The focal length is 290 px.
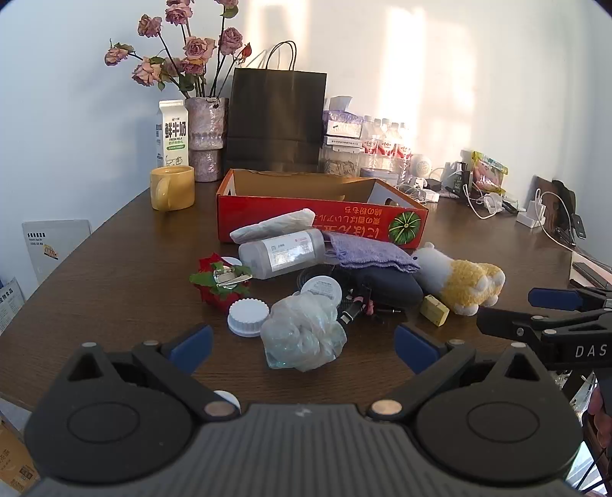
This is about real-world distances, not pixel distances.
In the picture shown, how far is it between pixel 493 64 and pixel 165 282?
4.217ft

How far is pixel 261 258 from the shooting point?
0.960 ft

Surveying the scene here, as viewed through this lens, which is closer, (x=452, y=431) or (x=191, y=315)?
(x=452, y=431)

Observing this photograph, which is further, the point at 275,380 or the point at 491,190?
the point at 491,190

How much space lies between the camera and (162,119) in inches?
23.19

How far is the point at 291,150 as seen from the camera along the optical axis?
74.6cm

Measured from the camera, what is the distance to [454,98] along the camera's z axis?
817mm

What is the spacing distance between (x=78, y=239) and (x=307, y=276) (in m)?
1.025

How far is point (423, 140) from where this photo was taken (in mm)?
886

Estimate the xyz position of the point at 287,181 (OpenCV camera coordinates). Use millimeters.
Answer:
(-35, -158, 600)

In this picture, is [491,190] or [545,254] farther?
[491,190]

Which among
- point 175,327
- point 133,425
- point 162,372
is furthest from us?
point 175,327

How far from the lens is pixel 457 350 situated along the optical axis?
8.3 cm

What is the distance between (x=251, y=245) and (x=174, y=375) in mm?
241

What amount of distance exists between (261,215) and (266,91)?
477 millimetres

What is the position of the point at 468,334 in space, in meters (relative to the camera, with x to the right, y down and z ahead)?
(0.183, 0.088, 0.272)

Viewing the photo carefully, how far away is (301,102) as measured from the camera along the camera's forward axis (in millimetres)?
691

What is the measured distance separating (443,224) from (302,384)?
54.9cm

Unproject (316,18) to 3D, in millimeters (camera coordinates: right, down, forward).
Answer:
(37, -734, 657)

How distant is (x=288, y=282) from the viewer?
0.338 metres

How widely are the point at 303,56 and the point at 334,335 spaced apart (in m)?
0.837

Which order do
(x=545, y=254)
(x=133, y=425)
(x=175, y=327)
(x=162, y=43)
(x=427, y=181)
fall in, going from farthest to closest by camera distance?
1. (x=427, y=181)
2. (x=162, y=43)
3. (x=545, y=254)
4. (x=175, y=327)
5. (x=133, y=425)

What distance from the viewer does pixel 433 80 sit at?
2.576 ft
